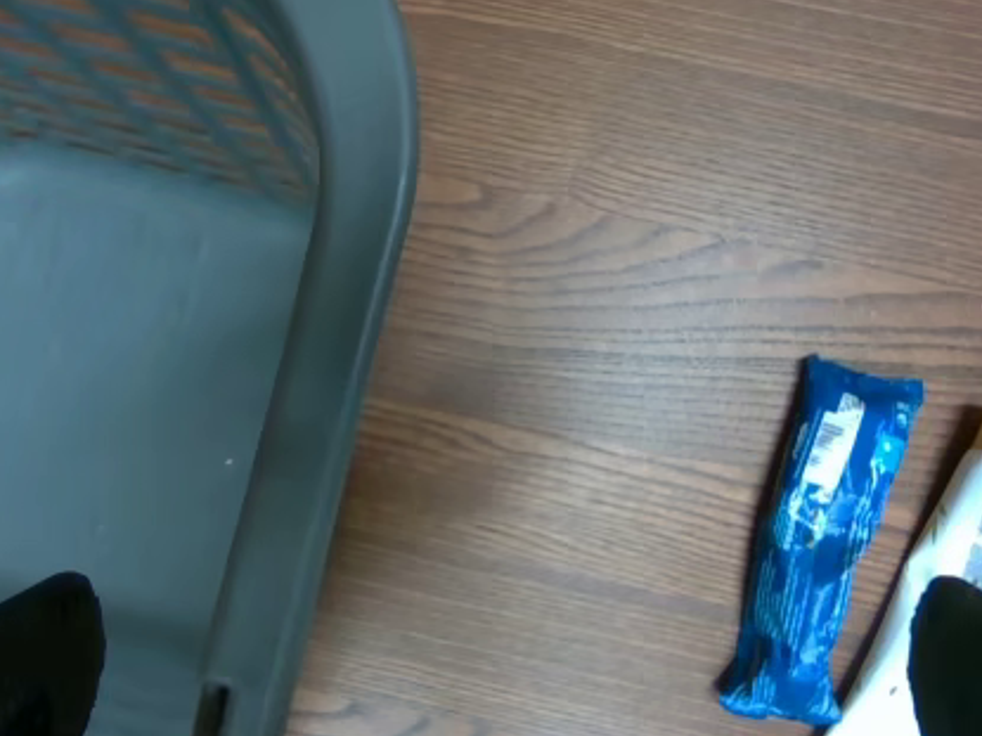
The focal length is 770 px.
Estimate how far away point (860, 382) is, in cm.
39.6
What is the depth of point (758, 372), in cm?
41.2
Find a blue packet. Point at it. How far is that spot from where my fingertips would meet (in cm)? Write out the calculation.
Where the fingertips would meet: pixel (487, 620), depth ≈ 9.5 cm
Blue packet: pixel (857, 412), depth ≈ 38.5 cm
Forward = object depth - fingertip depth = 38.5 - 9.5 = 29.0 cm
Right of the fingertips ≈ 18.3 cm
Down from the fingertips ≈ -0.1 cm
Straight-line distance = √(forward² + right² + down²) = √(29.0² + 18.3² + (-0.1)²) = 34.3 cm
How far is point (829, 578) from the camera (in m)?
0.375
